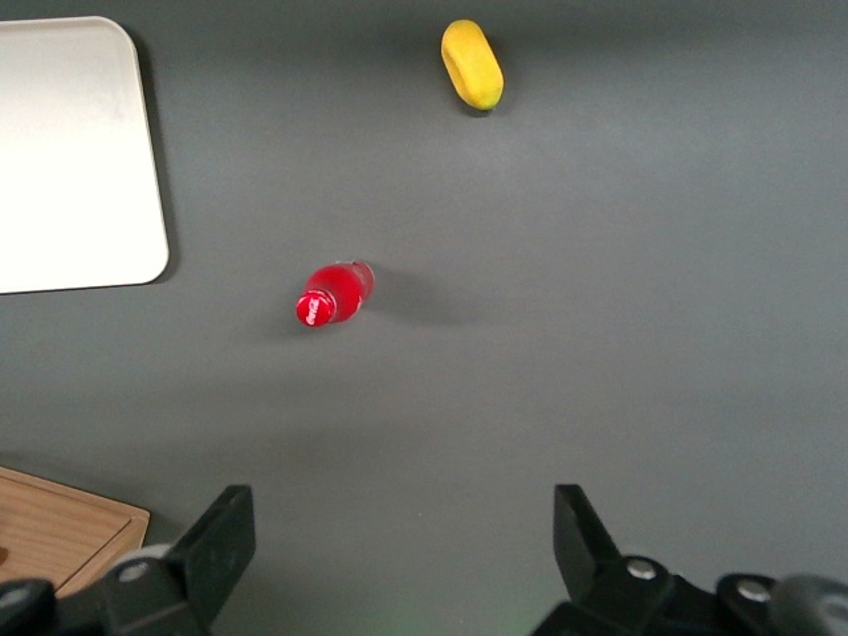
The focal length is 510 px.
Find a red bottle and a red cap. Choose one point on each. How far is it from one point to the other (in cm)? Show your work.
Red bottle: at (337, 290), depth ≈ 42.5 cm
Red cap: at (316, 305), depth ≈ 39.4 cm
Gap across the image ≈ 1.7 cm
Depth gap = 42.5 - 39.4 = 3.1 cm
Total distance = √(gap across the image² + depth gap²) = √(1.7² + 3.1²) = 3.5 cm
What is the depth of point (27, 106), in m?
0.516
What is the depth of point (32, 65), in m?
0.509
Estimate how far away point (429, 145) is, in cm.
53.9
